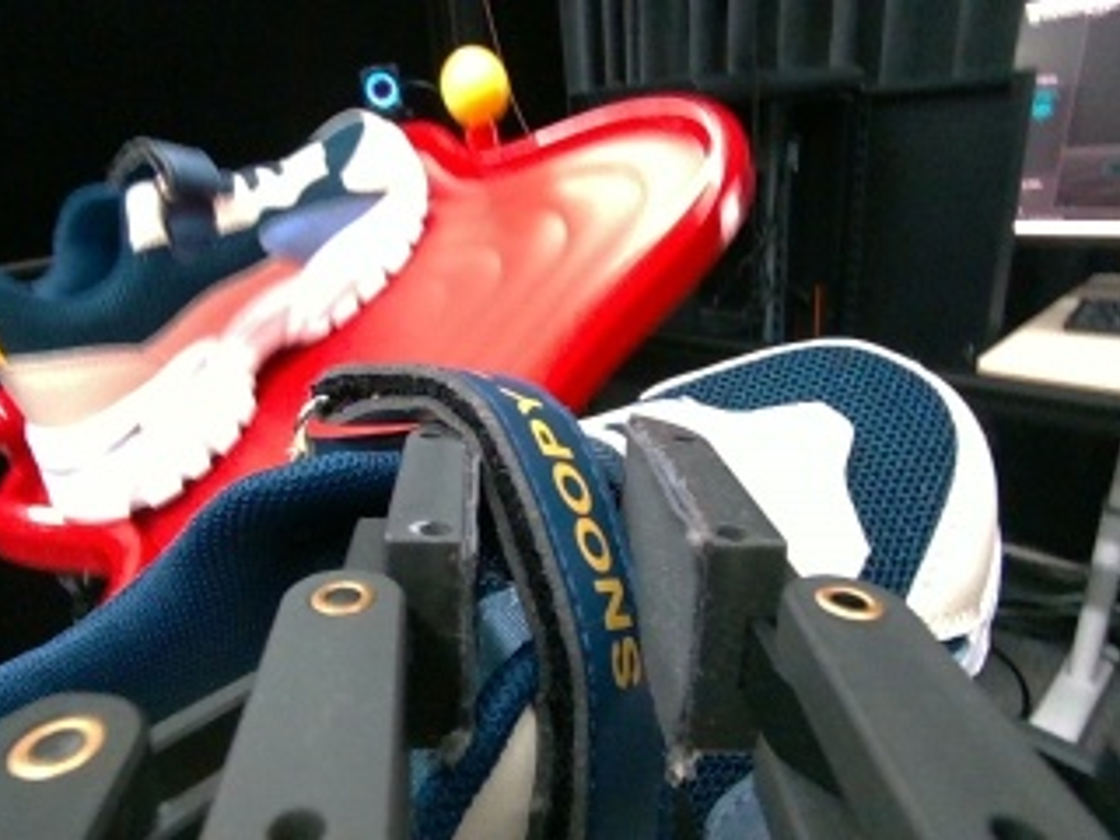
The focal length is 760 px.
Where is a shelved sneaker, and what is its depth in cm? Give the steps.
Position in the image: (215, 267)
Edge pixels: (21, 407), (411, 146)
Span in pixels = sqrt((411 - 21)^2 + (407 - 146)^2) = 469 px
Physical span: about 19.9 cm
Depth = focal length * physical span / span in pixels = 760 * 19.9 / 469 = 32.2 cm
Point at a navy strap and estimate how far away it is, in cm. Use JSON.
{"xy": [565, 551], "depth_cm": 8.8}
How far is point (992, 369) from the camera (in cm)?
103.7
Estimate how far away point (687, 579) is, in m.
0.075
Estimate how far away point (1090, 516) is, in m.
1.808
